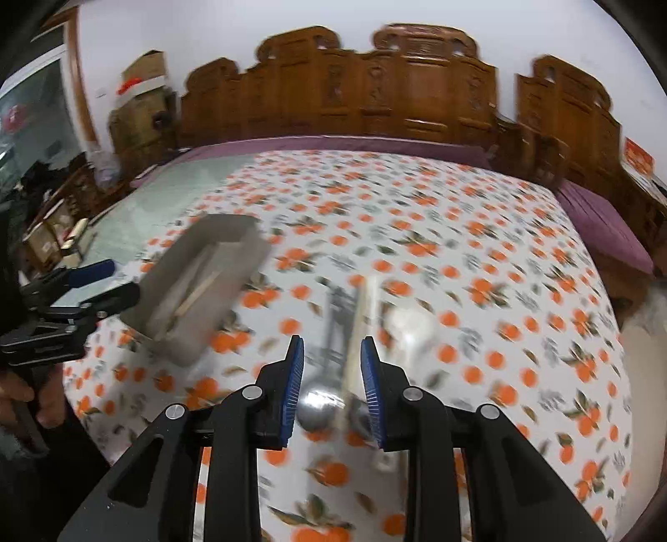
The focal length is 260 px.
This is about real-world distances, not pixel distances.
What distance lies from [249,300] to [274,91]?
1.43m

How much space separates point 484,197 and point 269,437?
531 mm

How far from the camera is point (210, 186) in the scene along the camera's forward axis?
1.883ft

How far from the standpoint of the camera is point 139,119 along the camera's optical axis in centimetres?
119.0

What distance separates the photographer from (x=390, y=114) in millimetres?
1031

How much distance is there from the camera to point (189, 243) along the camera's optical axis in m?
0.34

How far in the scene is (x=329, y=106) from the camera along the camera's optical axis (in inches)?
43.78

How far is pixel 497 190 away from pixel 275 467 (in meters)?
0.60

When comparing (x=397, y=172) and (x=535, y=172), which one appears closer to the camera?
(x=397, y=172)

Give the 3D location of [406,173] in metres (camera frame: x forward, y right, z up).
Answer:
(0.508, 0.161, 0.235)

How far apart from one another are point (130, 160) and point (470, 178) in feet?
6.61

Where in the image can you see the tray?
(234, 249)

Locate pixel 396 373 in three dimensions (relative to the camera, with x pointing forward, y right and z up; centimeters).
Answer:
(9.0, 2.4, -3.4)

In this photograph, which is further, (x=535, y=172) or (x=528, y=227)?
(x=535, y=172)

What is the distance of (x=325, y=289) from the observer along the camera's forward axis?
0.975 ft

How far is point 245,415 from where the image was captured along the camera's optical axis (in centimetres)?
6.6

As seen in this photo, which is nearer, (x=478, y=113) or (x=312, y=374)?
(x=312, y=374)

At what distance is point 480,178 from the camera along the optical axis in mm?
492

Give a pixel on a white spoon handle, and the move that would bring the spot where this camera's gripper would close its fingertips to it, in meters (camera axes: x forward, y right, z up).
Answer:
(373, 303), offset (0.147, 0.044, 0.013)
